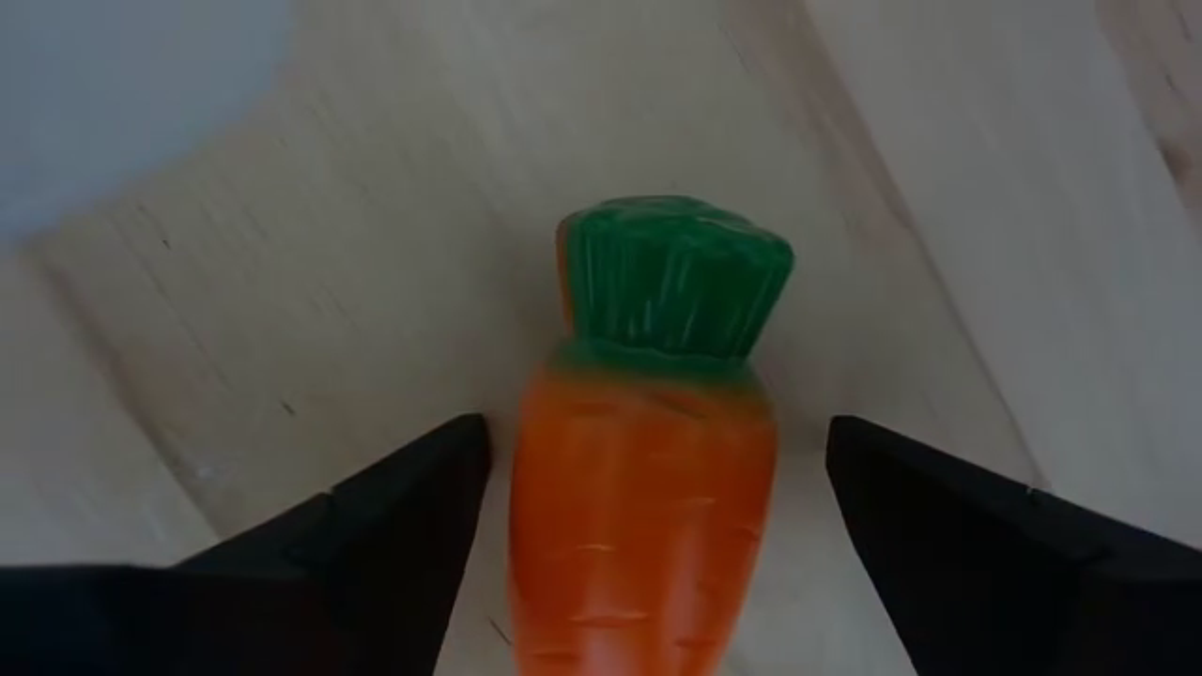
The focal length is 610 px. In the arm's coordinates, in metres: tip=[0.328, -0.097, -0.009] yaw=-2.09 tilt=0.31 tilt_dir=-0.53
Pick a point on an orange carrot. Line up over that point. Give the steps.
Orange carrot: pixel (648, 507)
Going straight down, the gripper lands at: (661, 448)
Error right in the picture ≈ -0.004 m
Error up in the picture ≈ 0.000 m
Picture right, in the arm's axes = (cos(yaw), sin(yaw)) = (cos(-2.09), sin(-2.09)) = (-0.496, -0.868)
Picture up, in the arm's axes = (-sin(yaw), cos(yaw)) = (0.868, -0.496)
Move = error right · picture right + error up · picture up = -0.004 · (-0.496, -0.868) + 0.000 · (0.868, -0.496) = (0.002, 0.003) m
New position = tip + move = (0.328, -0.097) + (0.002, 0.003) = (0.330, -0.094) m
Distance to move = √(0.002² + 0.003²) = 0.004 m
Lined up before moving (within 0.02 m)? 0.004 < 0.02, so yes
